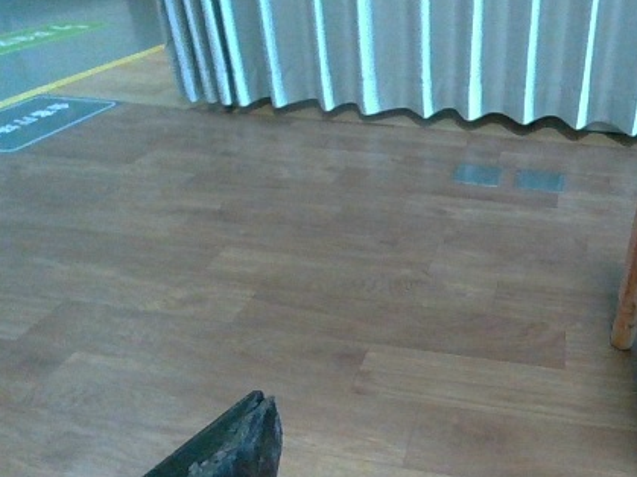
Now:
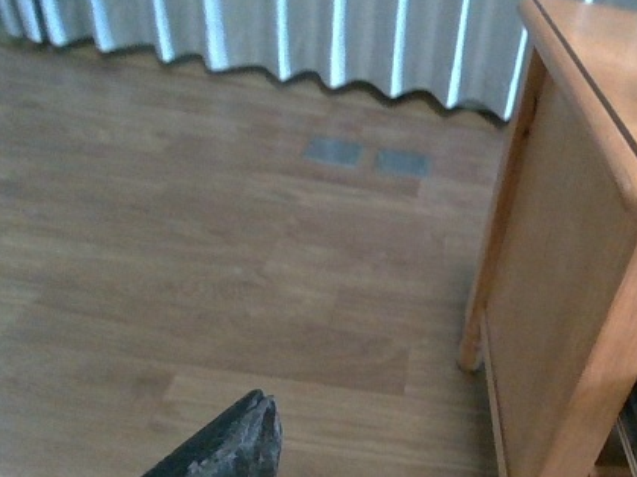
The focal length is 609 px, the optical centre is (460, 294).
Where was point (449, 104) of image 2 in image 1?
[578, 126]
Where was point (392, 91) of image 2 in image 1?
[525, 120]
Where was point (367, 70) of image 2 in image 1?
[501, 104]
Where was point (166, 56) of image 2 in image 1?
[328, 107]
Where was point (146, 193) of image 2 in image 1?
[325, 214]
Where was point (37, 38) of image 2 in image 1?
[228, 102]
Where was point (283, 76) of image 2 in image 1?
[427, 115]
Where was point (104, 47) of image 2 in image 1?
[279, 105]
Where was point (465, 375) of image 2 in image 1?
[620, 353]
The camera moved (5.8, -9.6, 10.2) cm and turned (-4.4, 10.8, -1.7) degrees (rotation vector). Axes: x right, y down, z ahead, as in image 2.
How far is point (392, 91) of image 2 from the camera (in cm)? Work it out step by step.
Match in image 1: (525, 120)
Lens distortion: small
With the camera's turn undone = (525, 120) rotated by (4.4, -10.8, 1.7) degrees = (416, 69)
Disparity in x = 416 − 392 = 24 px
Pixels from centre = 416 − 460 = -44 px
Depth = (focal length × move right − pixels from centre × move ahead) / disparity = (609 × 5.8 − (-44) × 10.2) / 24 = (3532.2 − (-448.8)) / 24 = 3981 / 24 = 165.9 cm
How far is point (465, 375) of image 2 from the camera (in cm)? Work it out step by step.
Match in image 1: (620, 353)
Lens distortion: small
With the camera's turn undone = (620, 353) rotated by (4.4, -10.8, 1.7) degrees = (500, 308)
Disparity in y = 308 − 375 = -67 px
Pixels from centre = 308 − 294 = 14 px
Depth = (focal length × move down − pixels from centre × move ahead) / disparity = (609 × (-9.6) − 14 × 10.2) / (-67) = (-5846.4 − 142.8) / (-67) = -5989.2 / (-67) = 89.4 cm
